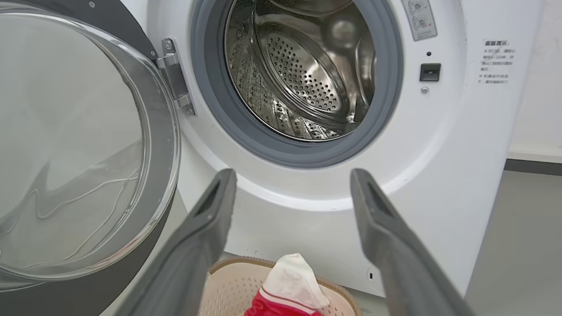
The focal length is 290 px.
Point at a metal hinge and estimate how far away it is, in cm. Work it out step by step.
Pixel: (168, 62)
Edges: (162, 41), (182, 109)
Apparent size = √((182 - 162)² + (109 - 41)²) = 71 px
Actual size ≈ 12.1 cm
Depth = focal length · actual size / apparent size = 290 · 12.1 / 71 = 49.4 cm
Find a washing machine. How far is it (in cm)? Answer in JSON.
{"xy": [291, 67], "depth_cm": 82.9}
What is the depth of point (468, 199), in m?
0.402
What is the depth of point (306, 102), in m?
0.858
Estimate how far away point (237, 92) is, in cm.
59.0
